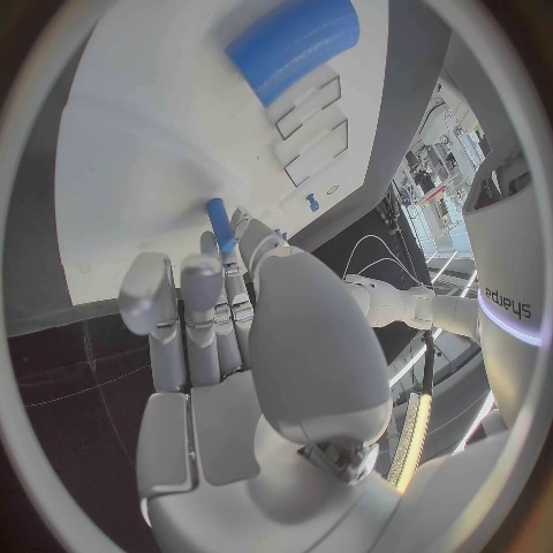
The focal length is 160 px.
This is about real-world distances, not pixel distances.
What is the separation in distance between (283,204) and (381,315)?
1.181 ft

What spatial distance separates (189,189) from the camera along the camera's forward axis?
11.6cm

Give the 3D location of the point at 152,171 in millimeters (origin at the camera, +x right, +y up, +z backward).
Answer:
(-84, 60, -82)

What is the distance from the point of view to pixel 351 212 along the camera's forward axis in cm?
47.0

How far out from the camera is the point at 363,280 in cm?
38.3

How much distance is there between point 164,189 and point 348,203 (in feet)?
1.338

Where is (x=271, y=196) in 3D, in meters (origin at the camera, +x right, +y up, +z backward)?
(0.001, 0.081, -0.187)

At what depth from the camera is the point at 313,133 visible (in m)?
0.106

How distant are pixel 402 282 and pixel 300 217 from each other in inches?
25.40

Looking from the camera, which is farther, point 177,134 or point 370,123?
point 370,123

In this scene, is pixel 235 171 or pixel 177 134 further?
pixel 235 171

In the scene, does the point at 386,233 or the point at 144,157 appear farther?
the point at 386,233

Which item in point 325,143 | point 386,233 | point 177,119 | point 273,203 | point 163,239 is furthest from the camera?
point 386,233

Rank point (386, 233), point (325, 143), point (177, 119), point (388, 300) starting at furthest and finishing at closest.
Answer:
point (386, 233), point (388, 300), point (325, 143), point (177, 119)

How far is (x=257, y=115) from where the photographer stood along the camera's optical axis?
0.291 feet

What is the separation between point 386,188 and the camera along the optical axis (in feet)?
1.384

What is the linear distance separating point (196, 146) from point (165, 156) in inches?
0.88

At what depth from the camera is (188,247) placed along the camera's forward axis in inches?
7.31

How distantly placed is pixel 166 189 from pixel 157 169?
0.063ft

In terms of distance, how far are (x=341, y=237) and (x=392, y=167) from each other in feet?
1.405

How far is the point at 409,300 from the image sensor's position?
37.9 cm

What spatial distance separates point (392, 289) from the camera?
14.78 inches

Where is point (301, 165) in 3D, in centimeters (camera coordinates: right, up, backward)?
(2.9, 8.4, -13.1)
